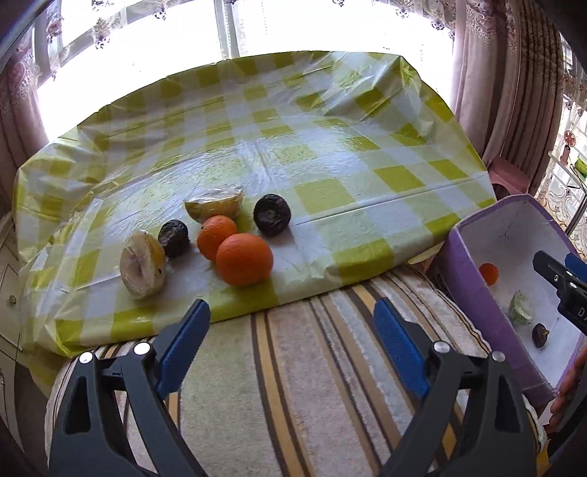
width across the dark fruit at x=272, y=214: 1.4 inches
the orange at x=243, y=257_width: 1.7 inches
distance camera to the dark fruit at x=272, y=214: 8.3 inches
